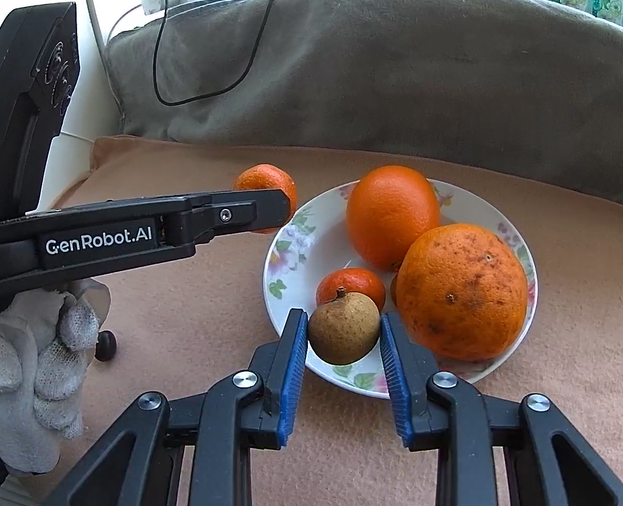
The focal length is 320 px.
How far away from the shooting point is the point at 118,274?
10.71 inches

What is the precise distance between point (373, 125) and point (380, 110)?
18 millimetres

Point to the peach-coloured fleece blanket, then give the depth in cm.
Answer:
(596, 326), 15.5 cm

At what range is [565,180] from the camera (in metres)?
0.232

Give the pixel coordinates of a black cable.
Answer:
(216,93)

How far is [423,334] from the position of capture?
0.140 meters

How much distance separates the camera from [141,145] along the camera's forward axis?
43.3 centimetres

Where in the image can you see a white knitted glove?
[20,378]

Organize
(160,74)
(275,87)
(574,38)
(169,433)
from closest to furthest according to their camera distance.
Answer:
(169,433) < (574,38) < (275,87) < (160,74)

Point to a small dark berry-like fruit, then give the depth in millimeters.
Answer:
(106, 344), 198 millimeters

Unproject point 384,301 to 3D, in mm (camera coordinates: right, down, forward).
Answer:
(43, 30, 185)

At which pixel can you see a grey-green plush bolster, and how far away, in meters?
(441, 85), 0.226 meters

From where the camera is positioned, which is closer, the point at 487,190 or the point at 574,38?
the point at 574,38

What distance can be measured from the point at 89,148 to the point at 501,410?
2.002ft

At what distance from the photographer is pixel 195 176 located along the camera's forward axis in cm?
36.0

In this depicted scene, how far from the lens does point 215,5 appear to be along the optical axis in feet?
0.820

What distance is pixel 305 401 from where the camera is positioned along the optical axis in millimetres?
171

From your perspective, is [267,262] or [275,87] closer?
[267,262]

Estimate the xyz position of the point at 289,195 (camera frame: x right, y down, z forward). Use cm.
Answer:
(-1.2, -3.0, 16.5)

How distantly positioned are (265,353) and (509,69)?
0.266m

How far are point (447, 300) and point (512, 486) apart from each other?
0.291 ft

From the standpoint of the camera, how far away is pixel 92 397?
181mm

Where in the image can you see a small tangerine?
(351, 285)
